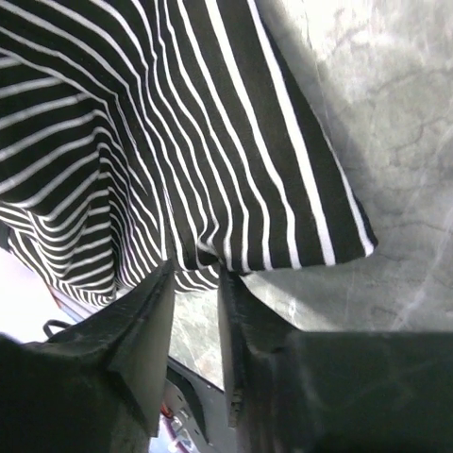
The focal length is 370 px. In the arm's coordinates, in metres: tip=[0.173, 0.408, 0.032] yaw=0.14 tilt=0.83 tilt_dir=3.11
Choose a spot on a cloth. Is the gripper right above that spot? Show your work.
Cloth: at (135, 123)
Going straight down, the gripper lands at: (207, 262)
Error right in the picture ~ -0.050 m
Error up in the picture ~ 0.042 m
Picture right, in the arm's axes = (cos(yaw), sin(yaw)) = (cos(0.14), sin(0.14)) = (0.990, 0.140)
Picture up, in the arm's axes = (-sin(yaw), cos(yaw)) = (-0.140, 0.990)
Move = error right * picture right + error up * picture up = -0.050 * (0.990, 0.140) + 0.042 * (-0.140, 0.990) = (-0.055, 0.035) m
New position = tip + move = (0.173, 0.408) + (-0.055, 0.035) = (0.118, 0.443) m
Length of the move = sqrt((-0.055)**2 + 0.035**2) = 0.065 m
Lined up (within 0.02 m)? 0.065 >= 0.02, so no
